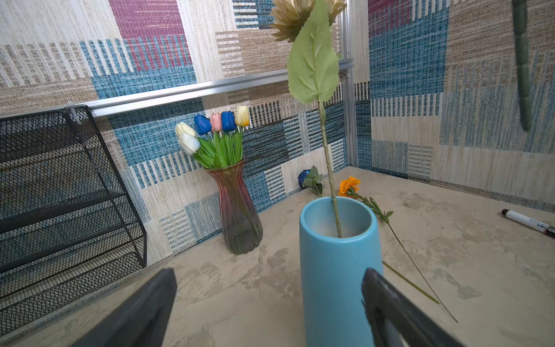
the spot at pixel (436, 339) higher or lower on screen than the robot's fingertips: lower
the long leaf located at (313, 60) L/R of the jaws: right
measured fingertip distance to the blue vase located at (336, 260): 9.3 cm
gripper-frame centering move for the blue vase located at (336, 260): right: 5.7 cm; down: 5.2 cm
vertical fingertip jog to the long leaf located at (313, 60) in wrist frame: up: 9.0 cm
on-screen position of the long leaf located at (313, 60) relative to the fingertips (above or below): above
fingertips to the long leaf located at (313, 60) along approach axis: 16.7 cm
